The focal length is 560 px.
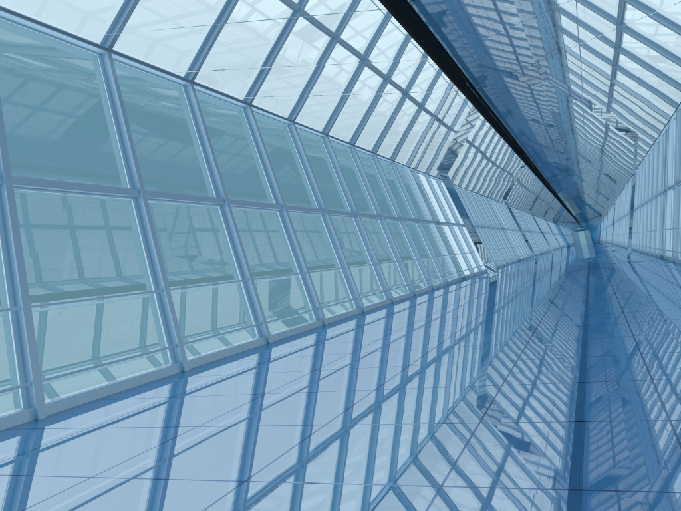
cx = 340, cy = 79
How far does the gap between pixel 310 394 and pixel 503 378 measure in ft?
5.09

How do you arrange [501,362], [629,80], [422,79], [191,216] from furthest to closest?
[191,216]
[629,80]
[422,79]
[501,362]

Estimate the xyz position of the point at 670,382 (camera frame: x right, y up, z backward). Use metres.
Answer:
(2.17, -1.99, -3.71)

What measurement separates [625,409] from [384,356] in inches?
128

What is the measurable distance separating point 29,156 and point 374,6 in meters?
53.8

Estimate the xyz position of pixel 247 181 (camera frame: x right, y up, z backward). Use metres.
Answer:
(-6.59, -7.25, -40.01)

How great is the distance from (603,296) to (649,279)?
2967 mm

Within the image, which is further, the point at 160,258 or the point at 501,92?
the point at 501,92

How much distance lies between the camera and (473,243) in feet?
70.6

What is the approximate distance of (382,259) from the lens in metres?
31.3

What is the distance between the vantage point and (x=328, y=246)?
32.9 metres

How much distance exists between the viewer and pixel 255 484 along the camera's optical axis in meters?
2.76

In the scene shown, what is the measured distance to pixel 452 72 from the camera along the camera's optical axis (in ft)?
29.6

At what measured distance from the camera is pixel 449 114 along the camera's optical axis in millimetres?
11598

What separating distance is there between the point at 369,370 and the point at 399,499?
3.15 metres

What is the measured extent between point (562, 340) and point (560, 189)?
26.8m

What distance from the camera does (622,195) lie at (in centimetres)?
3679

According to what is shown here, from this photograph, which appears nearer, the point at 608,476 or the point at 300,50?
the point at 608,476

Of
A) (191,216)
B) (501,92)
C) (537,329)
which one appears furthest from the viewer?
(191,216)

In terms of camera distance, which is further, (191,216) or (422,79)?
(191,216)

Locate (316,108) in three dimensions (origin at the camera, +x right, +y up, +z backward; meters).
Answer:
(-0.51, -0.60, -11.93)

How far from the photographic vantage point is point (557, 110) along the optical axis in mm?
12944

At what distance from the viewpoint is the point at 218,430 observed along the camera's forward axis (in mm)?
3860
